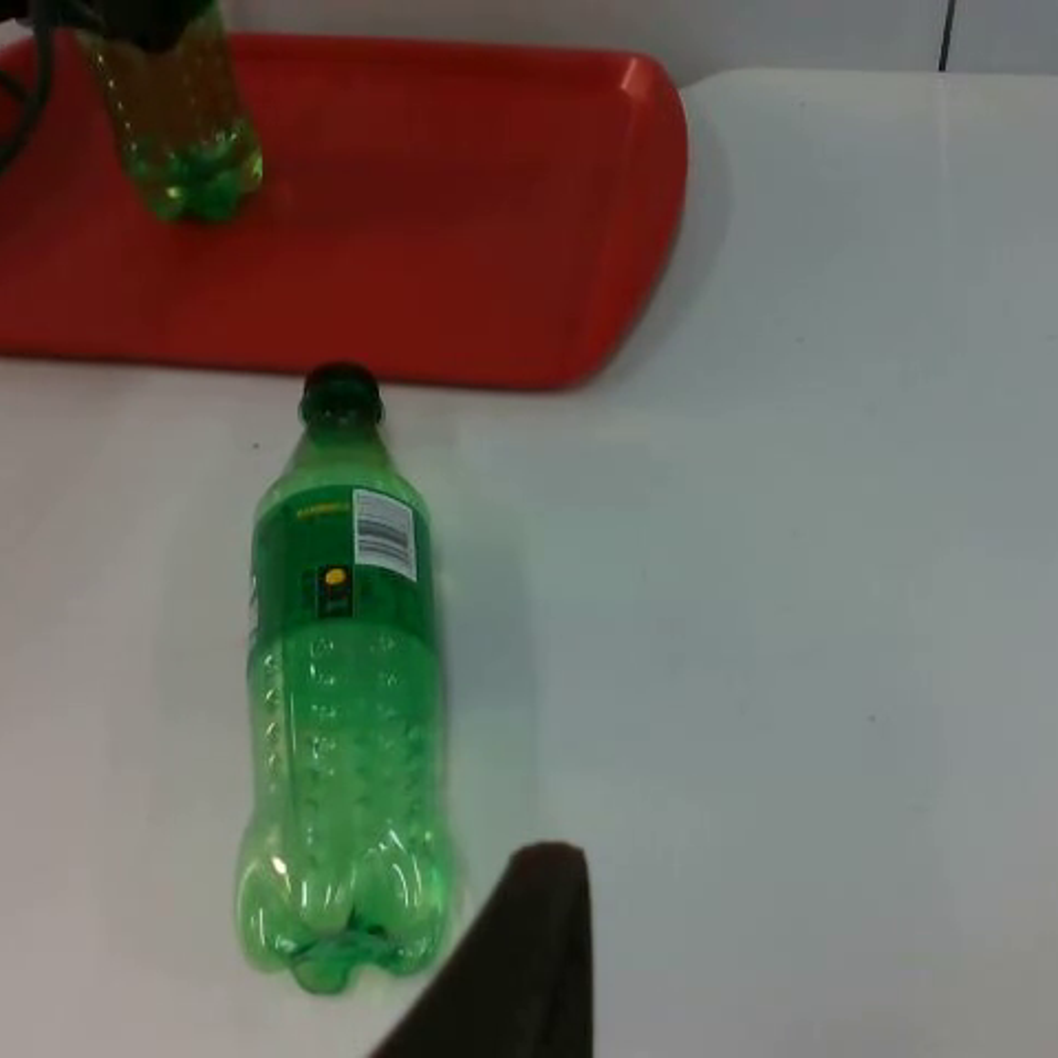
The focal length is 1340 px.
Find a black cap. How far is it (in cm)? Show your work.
Pixel: (338, 391)
Endpoints: (305, 394), (378, 394)
Span in pixels = 378 - 305 = 73 px
Physical span ≈ 2.8 cm
Depth = focal length × physical span / span in pixels = 1340 × 2.8 / 73 = 51.4 cm
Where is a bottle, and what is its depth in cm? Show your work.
Pixel: (344, 860)
Endpoints: (248, 675), (440, 683)
Span in pixels = √((440 - 248)² + (683 - 675)²) = 192 px
Physical span ≈ 5.9 cm
Depth = focal length × physical span / span in pixels = 1340 × 5.9 / 192 = 41.2 cm
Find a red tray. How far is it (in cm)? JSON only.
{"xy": [461, 219], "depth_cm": 64.9}
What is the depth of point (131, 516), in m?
0.53
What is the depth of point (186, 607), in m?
0.50
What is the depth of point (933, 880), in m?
0.42
